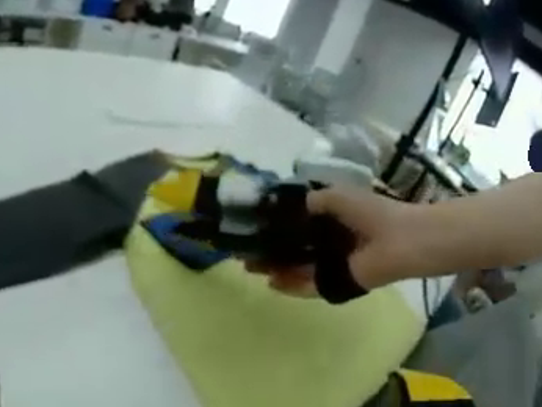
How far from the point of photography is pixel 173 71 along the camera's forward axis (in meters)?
1.055

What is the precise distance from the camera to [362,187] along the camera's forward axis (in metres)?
0.266

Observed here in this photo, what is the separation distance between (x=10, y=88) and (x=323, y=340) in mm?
713

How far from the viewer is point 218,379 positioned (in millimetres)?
237

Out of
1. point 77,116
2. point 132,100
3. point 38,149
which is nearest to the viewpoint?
point 38,149

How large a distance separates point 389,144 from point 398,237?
91.17 inches

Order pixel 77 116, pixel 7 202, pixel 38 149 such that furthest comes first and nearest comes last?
pixel 77 116
pixel 38 149
pixel 7 202

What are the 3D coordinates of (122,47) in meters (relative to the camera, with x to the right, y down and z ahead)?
(-1.031, -1.203, 2.121)

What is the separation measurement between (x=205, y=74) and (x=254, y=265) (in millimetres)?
1097

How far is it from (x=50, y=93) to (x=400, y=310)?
29.37 inches

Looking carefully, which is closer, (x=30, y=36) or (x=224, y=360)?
(x=224, y=360)

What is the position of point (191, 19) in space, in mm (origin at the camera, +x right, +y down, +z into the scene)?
(-984, -2690, 4202)

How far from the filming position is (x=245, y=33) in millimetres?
4573

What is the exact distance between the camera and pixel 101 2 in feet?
6.274

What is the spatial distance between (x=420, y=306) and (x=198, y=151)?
0.467m

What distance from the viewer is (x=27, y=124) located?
1.350 ft

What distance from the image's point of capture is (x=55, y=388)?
0.538ft

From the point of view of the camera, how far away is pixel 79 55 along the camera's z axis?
2.778ft

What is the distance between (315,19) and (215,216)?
15.228ft

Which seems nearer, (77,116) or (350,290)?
(350,290)

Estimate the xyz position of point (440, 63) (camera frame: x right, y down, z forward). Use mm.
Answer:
(2655, -2090, 4214)

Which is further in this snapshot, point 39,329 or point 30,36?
point 30,36

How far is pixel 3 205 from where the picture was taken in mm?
264
